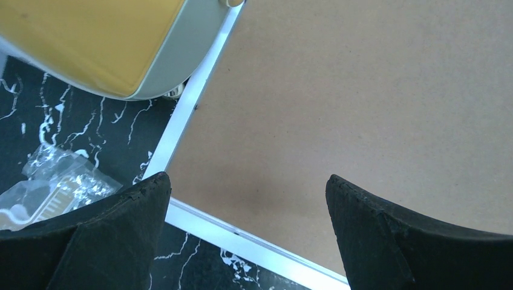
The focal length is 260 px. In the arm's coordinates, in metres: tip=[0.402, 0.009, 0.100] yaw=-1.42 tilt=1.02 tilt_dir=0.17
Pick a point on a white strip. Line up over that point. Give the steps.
White strip: pixel (186, 217)
Going straight down, the gripper lands at: (250, 180)
Gap right in the picture ≈ -0.054 m
Gap up in the picture ≈ -0.031 m
Picture right, in the arm's axes = (cos(yaw), sin(yaw)) = (cos(-1.42), sin(-1.42)) = (0.150, -0.989)
Picture up, in the arm's axes = (-sin(yaw), cos(yaw)) = (0.989, 0.150)
Move = gap right × picture right + gap up × picture up = -0.054 × (0.150, -0.989) + (-0.031) × (0.989, 0.150) = (-0.039, 0.049) m
Target = tip + move = (0.402, 0.009) + (-0.039, 0.049) = (0.363, 0.058) m
Length of the move = √((-0.039)² + 0.049²) = 0.063 m
Lined up to begin with (within 0.02 m)? 0.063 ≥ 0.02, so no
